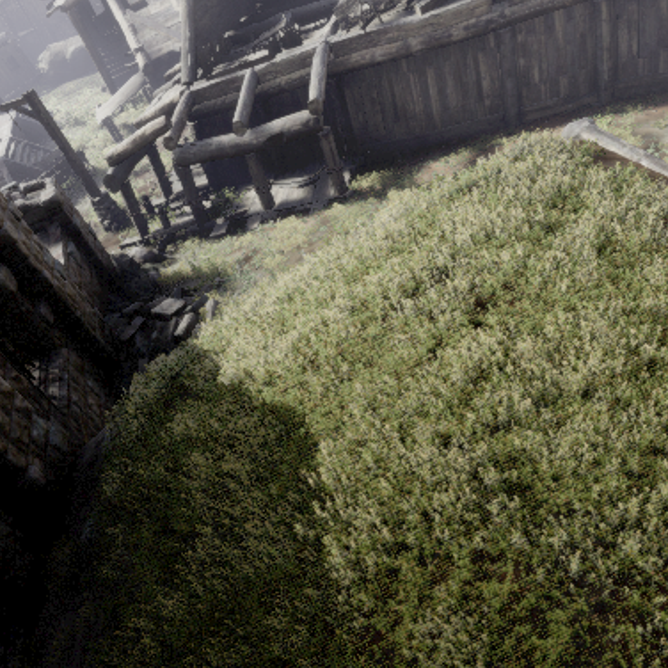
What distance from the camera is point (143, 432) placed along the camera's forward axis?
234 inches

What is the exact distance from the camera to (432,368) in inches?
171

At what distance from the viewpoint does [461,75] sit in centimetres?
1665

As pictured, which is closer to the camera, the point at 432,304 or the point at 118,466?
the point at 432,304

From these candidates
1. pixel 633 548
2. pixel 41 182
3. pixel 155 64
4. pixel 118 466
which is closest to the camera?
pixel 633 548

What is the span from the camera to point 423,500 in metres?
3.57

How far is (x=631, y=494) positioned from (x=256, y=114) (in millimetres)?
17353

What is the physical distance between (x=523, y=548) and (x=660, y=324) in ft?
6.53

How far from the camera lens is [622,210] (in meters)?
5.18

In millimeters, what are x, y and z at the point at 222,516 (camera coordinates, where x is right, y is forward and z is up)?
(-861, 4291, -1433)

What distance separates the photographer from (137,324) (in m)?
13.0

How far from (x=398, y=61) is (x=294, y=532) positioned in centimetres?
1572

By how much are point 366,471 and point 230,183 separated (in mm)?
17361

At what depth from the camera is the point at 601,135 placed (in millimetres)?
7207

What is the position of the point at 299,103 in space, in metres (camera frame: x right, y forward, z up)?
(-1.01, 17.87, 6.69)

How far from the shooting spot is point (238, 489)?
4352 millimetres

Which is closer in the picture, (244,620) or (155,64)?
(244,620)

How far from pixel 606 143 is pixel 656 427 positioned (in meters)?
4.79

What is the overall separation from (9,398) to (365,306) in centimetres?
471

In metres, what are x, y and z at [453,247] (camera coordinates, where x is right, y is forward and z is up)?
(1.20, 5.80, 0.82)

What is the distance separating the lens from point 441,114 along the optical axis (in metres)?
17.4

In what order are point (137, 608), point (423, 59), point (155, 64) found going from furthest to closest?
point (155, 64), point (423, 59), point (137, 608)

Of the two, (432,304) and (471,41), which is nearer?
(432,304)
